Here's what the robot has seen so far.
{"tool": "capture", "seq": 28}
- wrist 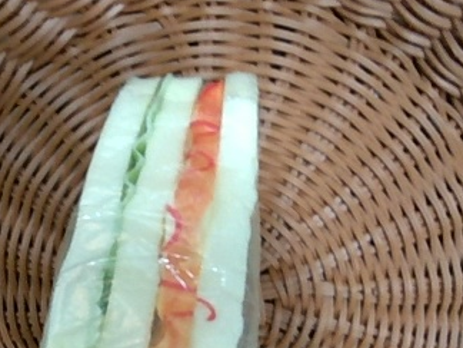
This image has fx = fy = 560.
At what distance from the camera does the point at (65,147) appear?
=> Roughly 212mm.
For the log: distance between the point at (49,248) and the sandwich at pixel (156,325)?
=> My estimate is 97mm.
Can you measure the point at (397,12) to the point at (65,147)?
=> About 127mm, straight-line.
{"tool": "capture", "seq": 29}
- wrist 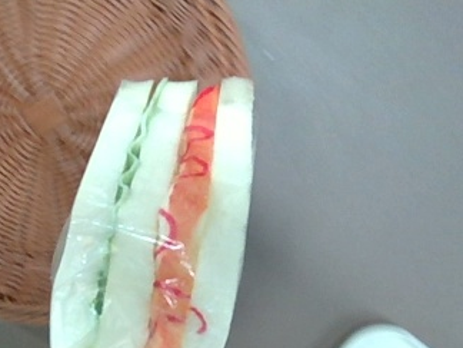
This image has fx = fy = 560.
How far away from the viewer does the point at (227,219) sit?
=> The depth is 162mm.
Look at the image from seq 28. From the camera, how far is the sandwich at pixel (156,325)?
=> The camera is 134mm from the sandwich at pixel (156,325).
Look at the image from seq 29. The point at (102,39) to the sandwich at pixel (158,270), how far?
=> Roughly 285mm in a straight line.
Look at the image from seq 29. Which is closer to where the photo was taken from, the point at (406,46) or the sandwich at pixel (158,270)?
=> The sandwich at pixel (158,270).
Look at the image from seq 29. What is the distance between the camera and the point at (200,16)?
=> Roughly 354mm.
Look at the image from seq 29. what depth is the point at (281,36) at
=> It's 412mm away.
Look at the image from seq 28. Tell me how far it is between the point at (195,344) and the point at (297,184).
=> 95mm
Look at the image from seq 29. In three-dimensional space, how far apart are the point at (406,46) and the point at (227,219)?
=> Approximately 296mm.
